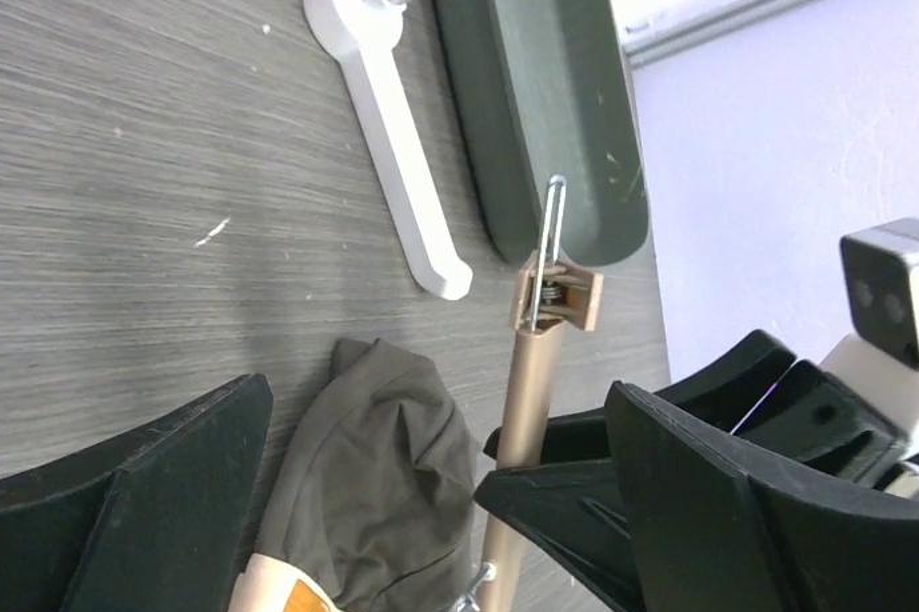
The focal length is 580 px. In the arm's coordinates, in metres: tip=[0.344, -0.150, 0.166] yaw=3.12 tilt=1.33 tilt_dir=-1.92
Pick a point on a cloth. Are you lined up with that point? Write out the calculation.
Cloth: at (367, 516)
Spot straight below the gripper: (151, 431)
Offset right in the image: about 0.106 m
Offset up in the image: about -0.036 m
Image right, in the arm's axes = (cos(yaw), sin(yaw)) = (cos(3.12), sin(3.12)) = (-1.000, 0.022)
Image up, in the arm's axes = (-sin(yaw), cos(yaw)) = (-0.022, -1.000)
Move = offset right * image right + offset up * image up = 0.106 * (-1.000, 0.022) + (-0.036) * (-0.022, -1.000) = (-0.105, 0.038) m
New position = tip + move = (0.344, -0.150) + (-0.105, 0.038) = (0.239, -0.112) m
Distance to move = sqrt((-0.105)^2 + 0.038^2) = 0.112 m
Lined up (within 0.02 m)? 0.112 >= 0.02, so no
